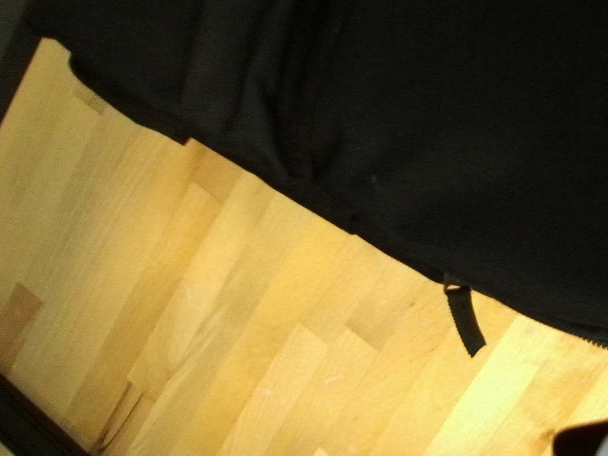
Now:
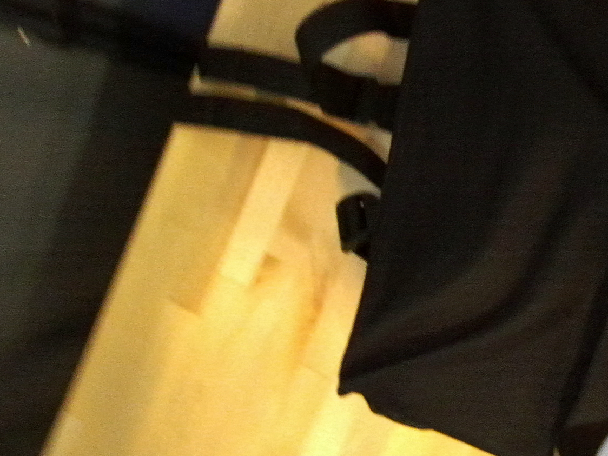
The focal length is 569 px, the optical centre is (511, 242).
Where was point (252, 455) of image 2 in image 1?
[133, 277]
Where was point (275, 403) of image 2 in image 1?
[163, 222]
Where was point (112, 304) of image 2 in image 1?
[24, 93]
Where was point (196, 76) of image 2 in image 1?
out of view
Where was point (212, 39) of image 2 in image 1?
out of view
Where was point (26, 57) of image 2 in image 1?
out of view
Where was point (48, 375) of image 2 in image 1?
out of view
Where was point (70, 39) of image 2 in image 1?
out of view
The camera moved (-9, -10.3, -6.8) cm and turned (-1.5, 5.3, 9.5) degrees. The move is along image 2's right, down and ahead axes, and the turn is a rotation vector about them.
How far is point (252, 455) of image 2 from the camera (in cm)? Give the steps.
Match in image 1: (133, 277)
Lens distortion: small
Without the rotation = (133, 277) rotated by (1.5, -5.3, -9.5) degrees = (64, 335)
Parallax in x = 64 - 252 = -188 px
Pixels from centre = 64 - 511 = -447 px
Depth = (focal length * move right - pixels from centre * move ahead) / parallax = (569 * (-9) - (-447) * (-6.8)) / (-188) = (-5121 - 3039.6) / (-188) = -8160.6 / (-188) = 43.4 cm
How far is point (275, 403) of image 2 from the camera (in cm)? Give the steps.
Match in image 1: (163, 222)
Lens distortion: small
Without the rotation = (163, 222) rotated by (1.5, -5.3, -9.5) degrees = (87, 271)
Parallax in x = 87 - 275 = -188 px
Pixels from centre = 87 - 511 = -424 px
Depth = (focal length * move right - pixels from centre * move ahead) / parallax = (569 * (-9) - (-424) * (-6.8)) / (-188) = (-5121 - 2883.2) / (-188) = -8004.2 / (-188) = 42.6 cm
